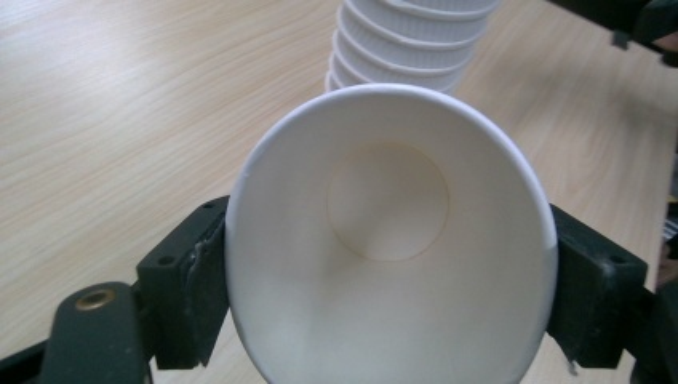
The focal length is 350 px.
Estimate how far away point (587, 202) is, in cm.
27.3
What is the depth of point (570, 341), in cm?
6.5
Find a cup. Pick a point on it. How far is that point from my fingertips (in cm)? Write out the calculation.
Where the fingertips would meet: pixel (368, 215), depth ≈ 11.4 cm
Cup: pixel (389, 247), depth ≈ 11.2 cm
Ahead = object depth − fingertip depth = 11.2 − 11.4 = -0.2 cm
Right of the fingertips ≈ 0.7 cm
Down from the fingertips ≈ 1.0 cm
Distance = √(ahead² + right² + down²) = √((-0.2)² + 0.7² + 1.0²) = 1.2 cm
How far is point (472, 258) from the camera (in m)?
0.09
